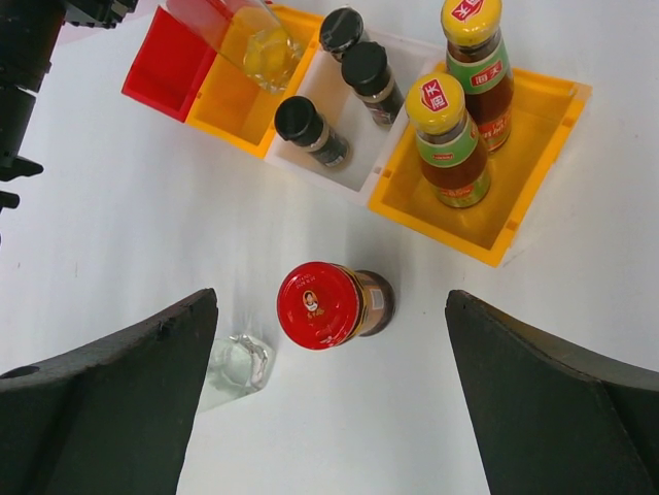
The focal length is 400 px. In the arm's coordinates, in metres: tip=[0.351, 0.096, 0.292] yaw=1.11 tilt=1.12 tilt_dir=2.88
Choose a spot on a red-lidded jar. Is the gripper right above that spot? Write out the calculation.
Red-lidded jar: at (331, 303)
Where the gripper would land: (442, 314)
Offset right in the image: about -0.059 m
Offset up in the image: about 0.006 m
Image right, in the arm's axes = (cos(yaw), sin(yaw)) = (cos(1.11), sin(1.11)) = (0.445, 0.896)
Image up, in the arm's axes = (-sin(yaw), cos(yaw)) = (-0.896, 0.445)
Move = offset right * image right + offset up * image up = -0.059 * (0.445, 0.896) + 0.006 * (-0.896, 0.445) = (-0.032, -0.050) m
Target = tip + move = (0.351, 0.096) + (-0.032, -0.050) = (0.319, 0.046) m
Length of the move = sqrt((-0.032)^2 + (-0.050)^2) = 0.059 m
Lined up (within 0.02 m)? 0.059 >= 0.02, so no
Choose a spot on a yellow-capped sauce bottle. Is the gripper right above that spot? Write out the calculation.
Yellow-capped sauce bottle: at (477, 56)
Where the gripper would land: (442, 314)
Offset right in the image: about 0.057 m
Offset up in the image: about 0.151 m
Image right, in the arm's axes = (cos(yaw), sin(yaw)) = (cos(1.11), sin(1.11)) = (0.445, 0.896)
Image up, in the arm's axes = (-sin(yaw), cos(yaw)) = (-0.896, 0.445)
Move = offset right * image right + offset up * image up = 0.057 * (0.445, 0.896) + 0.151 * (-0.896, 0.445) = (-0.110, 0.118) m
Target = tip + move = (0.351, 0.096) + (-0.110, 0.118) = (0.241, 0.214) m
Length of the move = sqrt((-0.110)^2 + 0.118^2) = 0.161 m
Lined up (within 0.02 m)? 0.161 >= 0.02, so no
